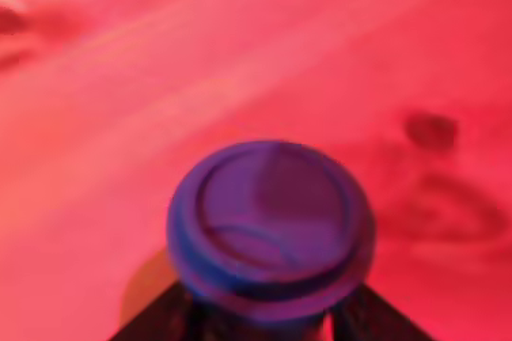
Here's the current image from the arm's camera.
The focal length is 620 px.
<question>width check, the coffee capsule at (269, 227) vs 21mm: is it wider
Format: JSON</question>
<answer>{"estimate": true}</answer>
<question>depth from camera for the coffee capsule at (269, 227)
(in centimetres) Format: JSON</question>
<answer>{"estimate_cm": 9.9}</answer>
